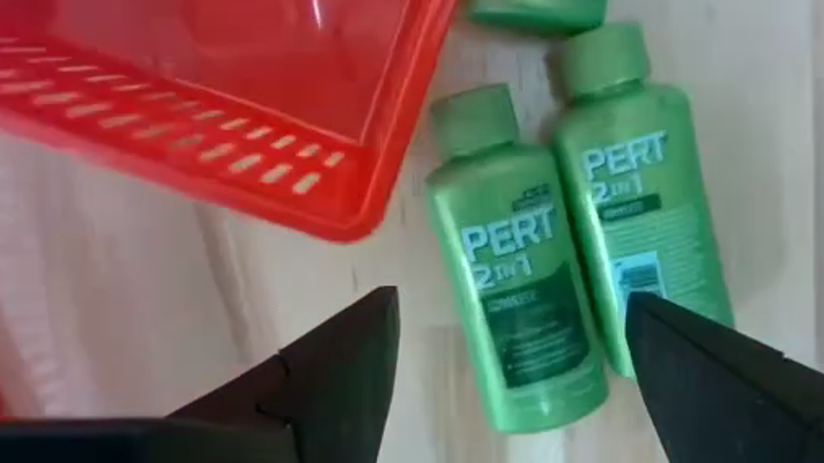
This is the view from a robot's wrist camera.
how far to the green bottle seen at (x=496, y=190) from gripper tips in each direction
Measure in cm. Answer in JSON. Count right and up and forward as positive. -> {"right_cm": 0, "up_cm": 1, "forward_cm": 4}
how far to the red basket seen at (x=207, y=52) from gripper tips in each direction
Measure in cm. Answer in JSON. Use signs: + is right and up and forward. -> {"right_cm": -9, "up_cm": 5, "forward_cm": 7}
